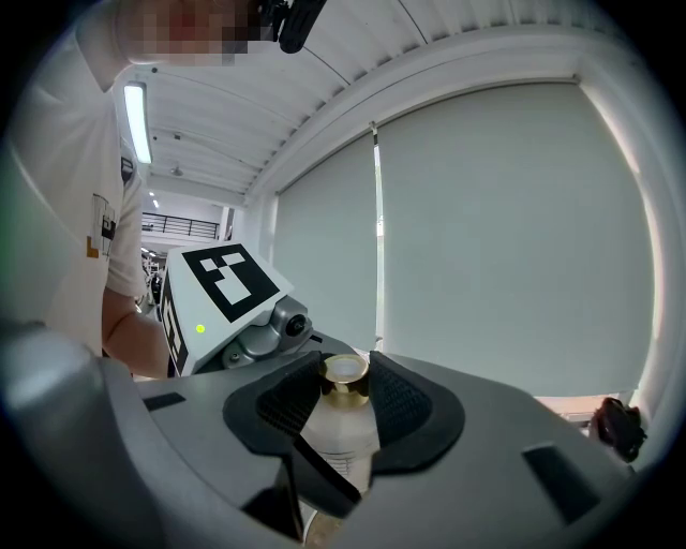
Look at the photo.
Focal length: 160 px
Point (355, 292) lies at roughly 47.9 in from the camera.
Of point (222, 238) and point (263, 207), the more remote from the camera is point (222, 238).
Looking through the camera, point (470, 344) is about 26.8 in away.
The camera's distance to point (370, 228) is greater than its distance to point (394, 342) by 6.9 in.
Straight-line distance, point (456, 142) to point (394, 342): 53.1 in.
